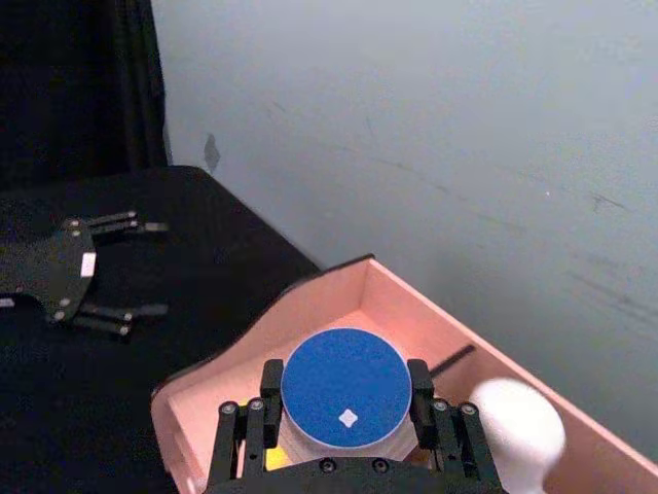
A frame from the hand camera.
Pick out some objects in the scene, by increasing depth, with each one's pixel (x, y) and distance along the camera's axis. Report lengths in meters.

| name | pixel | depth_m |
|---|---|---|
| white rounded object | [525, 434] | 0.146 |
| yellow object | [276, 458] | 0.239 |
| pink storage box | [363, 293] | 0.350 |

